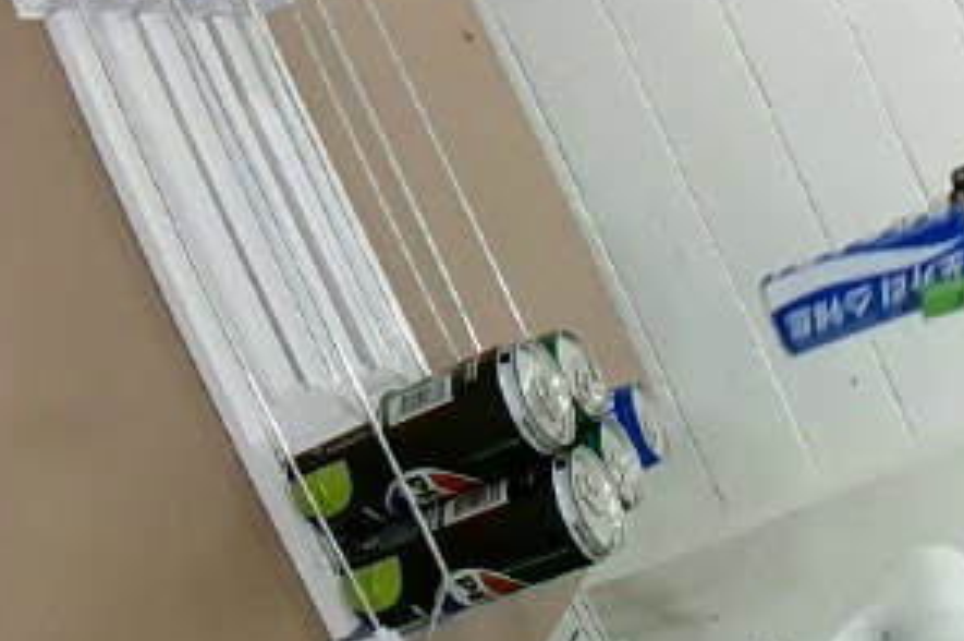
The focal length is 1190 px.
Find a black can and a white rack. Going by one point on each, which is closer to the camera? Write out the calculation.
Black can: pixel (511, 534), depth ≈ 53.6 cm
White rack: pixel (249, 230), depth ≈ 62.0 cm
Depths: 53.6 < 62.0
Closer to the camera: black can
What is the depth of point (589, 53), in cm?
205.3
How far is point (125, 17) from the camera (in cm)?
57.7
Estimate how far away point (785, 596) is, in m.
2.308
